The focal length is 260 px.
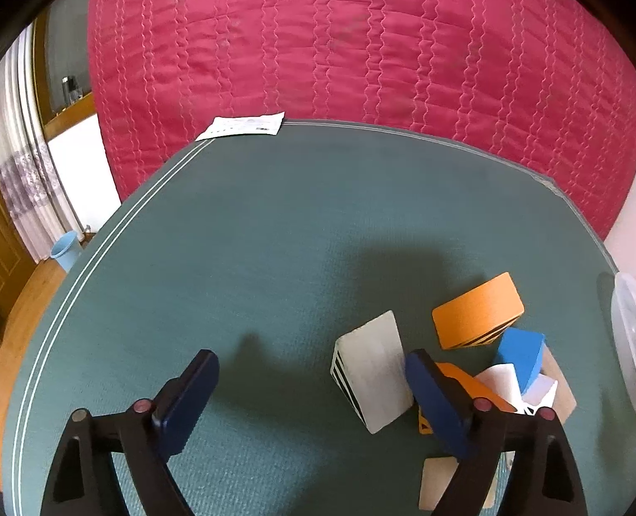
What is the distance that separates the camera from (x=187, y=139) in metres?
0.501

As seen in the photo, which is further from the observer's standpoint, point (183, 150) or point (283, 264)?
point (183, 150)

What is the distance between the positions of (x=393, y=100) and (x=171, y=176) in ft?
1.373

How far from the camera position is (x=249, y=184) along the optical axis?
0.261 meters

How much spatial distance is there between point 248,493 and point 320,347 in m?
0.091

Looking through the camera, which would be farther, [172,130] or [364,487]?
[172,130]

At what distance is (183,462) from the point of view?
0.281ft

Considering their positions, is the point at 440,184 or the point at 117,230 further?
the point at 440,184

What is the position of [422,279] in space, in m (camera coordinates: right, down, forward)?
(0.076, 0.015, 0.175)

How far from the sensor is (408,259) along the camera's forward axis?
0.188 metres

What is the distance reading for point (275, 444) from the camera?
9.9 cm

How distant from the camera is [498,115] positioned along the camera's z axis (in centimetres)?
39.0

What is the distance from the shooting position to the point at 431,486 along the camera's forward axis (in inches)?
3.06

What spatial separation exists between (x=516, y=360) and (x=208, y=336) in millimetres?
187

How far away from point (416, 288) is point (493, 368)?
0.267ft

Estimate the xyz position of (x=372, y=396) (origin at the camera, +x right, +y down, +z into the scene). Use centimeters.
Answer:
(2.5, 6.1, 10.0)

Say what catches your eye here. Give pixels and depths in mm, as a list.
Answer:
- white striped block [371, 368]: 103 mm
- green table [271, 237]: 201 mm
- blue block [521, 354]: 107 mm
- white paper [244, 125]: 401 mm
- orange block [477, 310]: 131 mm

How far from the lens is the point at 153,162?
0.546 m
